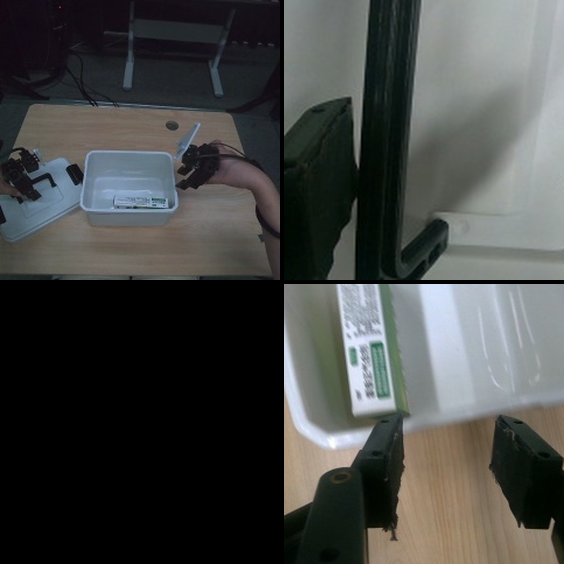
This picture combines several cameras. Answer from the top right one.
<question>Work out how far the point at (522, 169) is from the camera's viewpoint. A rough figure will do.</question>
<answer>Approx. 6 inches.</answer>
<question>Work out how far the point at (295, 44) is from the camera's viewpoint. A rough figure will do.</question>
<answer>Approx. 5 inches.</answer>
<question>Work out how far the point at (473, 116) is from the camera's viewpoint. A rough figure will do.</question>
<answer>Approx. 6 inches.</answer>
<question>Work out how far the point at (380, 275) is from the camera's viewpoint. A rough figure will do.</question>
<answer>Approx. 3 inches.</answer>
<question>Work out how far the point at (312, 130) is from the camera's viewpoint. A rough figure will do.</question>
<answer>Approx. 3 inches.</answer>
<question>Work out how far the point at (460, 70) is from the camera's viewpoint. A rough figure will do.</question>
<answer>Approx. 5 inches.</answer>
